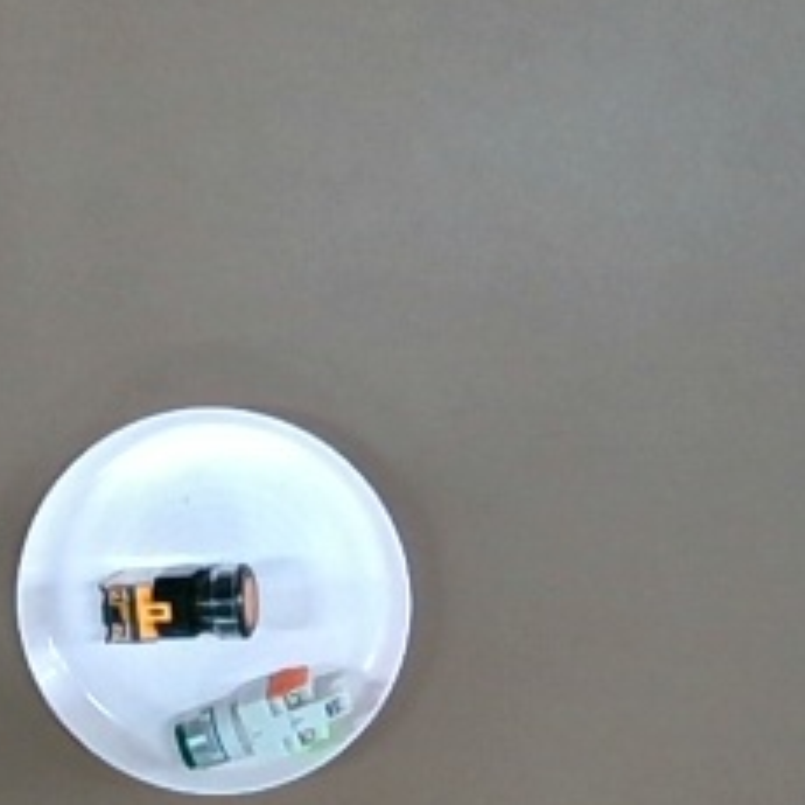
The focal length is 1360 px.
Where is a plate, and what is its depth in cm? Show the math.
Position in the image: (190, 488)
Edge pixels: (19, 602), (411, 602)
Size in the image = 411 - 19 = 392 px
True size ≈ 18.5 cm
Distance = focal length * true size / size in the image = 1360 * 18.5 / 392 = 64.2 cm
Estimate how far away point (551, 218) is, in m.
0.620
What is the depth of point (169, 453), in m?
0.638
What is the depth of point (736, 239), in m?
0.616
